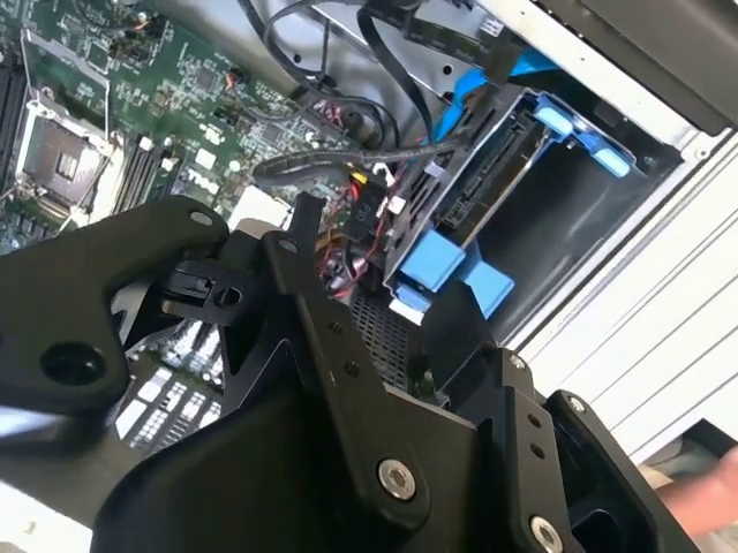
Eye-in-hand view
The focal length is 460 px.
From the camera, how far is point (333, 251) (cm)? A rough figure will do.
32

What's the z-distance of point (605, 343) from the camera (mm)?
407

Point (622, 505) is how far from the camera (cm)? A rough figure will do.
9

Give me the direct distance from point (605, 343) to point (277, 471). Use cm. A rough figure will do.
41

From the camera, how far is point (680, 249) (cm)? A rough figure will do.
36

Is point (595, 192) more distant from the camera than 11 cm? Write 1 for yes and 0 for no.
1

